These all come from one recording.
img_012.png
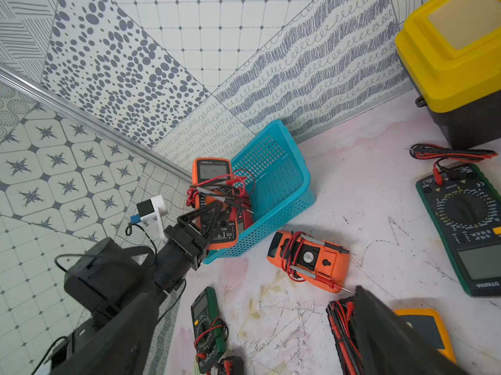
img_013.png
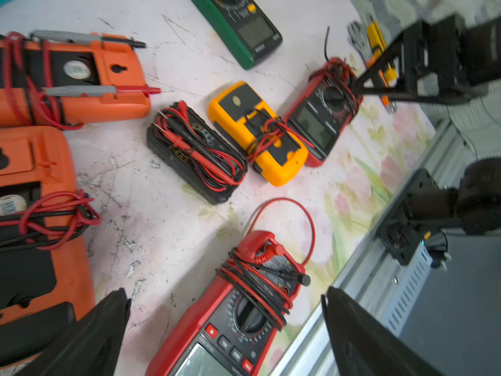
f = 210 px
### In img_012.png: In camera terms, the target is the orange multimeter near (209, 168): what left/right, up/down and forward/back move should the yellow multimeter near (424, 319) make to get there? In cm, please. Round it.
left: 32 cm, up: 20 cm and forward: 15 cm

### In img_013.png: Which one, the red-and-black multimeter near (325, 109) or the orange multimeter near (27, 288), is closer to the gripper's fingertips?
the orange multimeter

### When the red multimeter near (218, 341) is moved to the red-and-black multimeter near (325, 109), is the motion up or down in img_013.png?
up

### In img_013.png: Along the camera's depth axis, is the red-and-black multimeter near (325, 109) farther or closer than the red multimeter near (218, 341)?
farther

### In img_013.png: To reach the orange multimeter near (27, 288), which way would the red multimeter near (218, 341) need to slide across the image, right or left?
left

